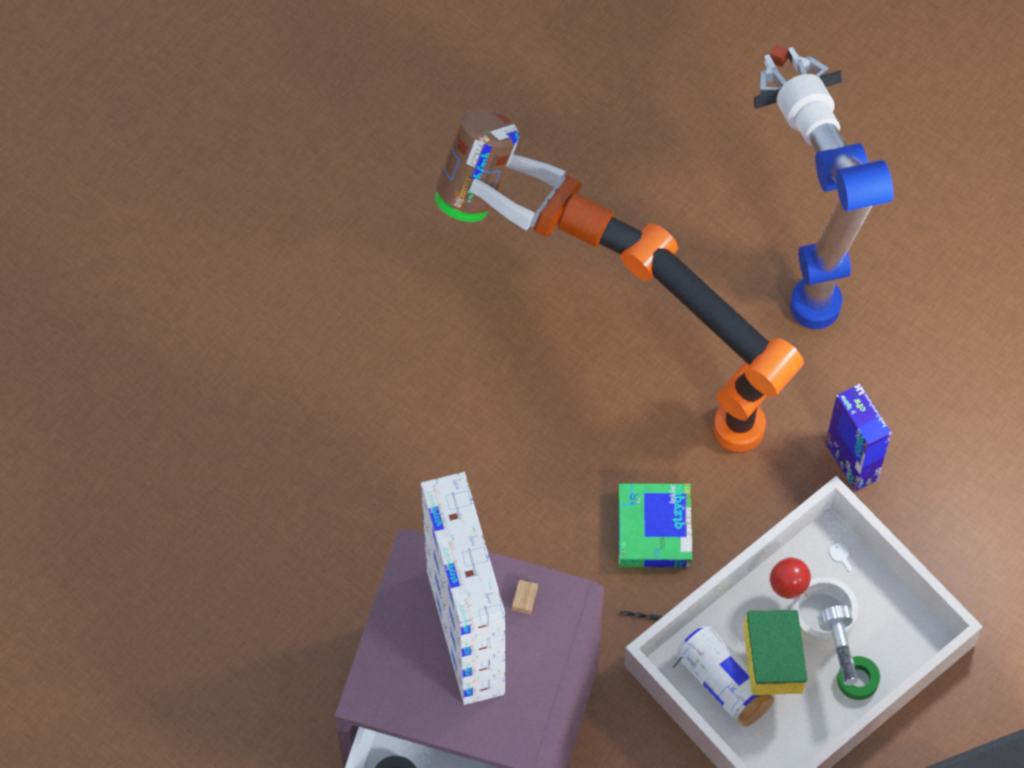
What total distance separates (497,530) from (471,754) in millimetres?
551

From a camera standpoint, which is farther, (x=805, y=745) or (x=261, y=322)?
(x=261, y=322)

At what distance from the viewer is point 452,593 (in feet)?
12.210

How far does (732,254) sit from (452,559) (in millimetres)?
1053

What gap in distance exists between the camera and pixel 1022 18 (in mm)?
4796

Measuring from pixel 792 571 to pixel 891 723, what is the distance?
0.843 feet

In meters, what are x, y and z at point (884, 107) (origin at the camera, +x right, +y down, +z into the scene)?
(0.574, -0.426, 4.729)

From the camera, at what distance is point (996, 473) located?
4.471m

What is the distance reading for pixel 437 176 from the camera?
184.17 inches

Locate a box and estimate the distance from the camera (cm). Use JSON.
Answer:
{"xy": [655, 525], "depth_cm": 440.3}

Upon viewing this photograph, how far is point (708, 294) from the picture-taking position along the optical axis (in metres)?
4.308

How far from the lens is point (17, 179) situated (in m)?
4.676

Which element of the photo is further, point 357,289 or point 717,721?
point 357,289

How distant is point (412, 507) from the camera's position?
4449 mm

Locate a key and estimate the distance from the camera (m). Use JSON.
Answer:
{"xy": [840, 554], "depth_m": 4.411}

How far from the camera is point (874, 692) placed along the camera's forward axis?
14.175 ft

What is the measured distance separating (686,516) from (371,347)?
541 millimetres

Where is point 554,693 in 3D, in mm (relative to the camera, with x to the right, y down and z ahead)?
(55, 402, 3986)
